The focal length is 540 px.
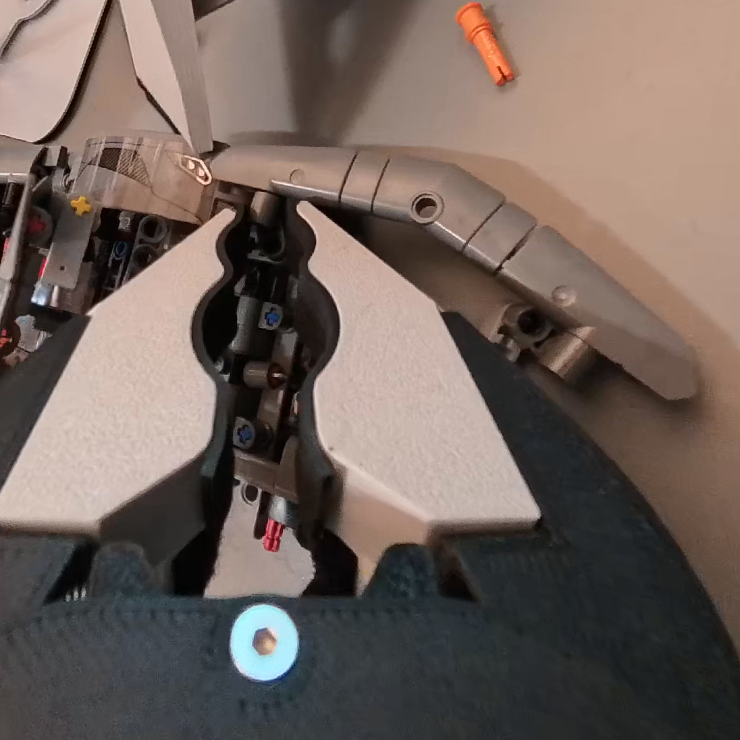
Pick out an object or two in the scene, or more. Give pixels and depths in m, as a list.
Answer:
- orange pin [487, 52]: 0.135 m
- curved grey fender panel [462, 227]: 0.118 m
- table [707, 52]: 0.120 m

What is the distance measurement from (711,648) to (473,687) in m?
0.026

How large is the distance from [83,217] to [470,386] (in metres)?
0.121

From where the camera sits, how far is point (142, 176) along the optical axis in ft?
0.452

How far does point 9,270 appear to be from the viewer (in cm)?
13.6

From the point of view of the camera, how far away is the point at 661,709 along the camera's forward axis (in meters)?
0.061

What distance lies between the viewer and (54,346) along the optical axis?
0.081m

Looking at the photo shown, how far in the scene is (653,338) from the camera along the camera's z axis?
4.47 inches

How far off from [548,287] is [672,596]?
61 millimetres

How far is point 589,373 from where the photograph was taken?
0.427 ft

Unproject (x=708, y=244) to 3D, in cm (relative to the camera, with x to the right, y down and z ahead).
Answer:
(6.6, -2.8, 12.0)

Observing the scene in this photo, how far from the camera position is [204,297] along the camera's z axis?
9.4 cm

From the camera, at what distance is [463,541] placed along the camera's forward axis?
0.227ft

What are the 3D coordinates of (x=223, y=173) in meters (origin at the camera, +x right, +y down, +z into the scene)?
(-0.039, -0.052, 0.132)
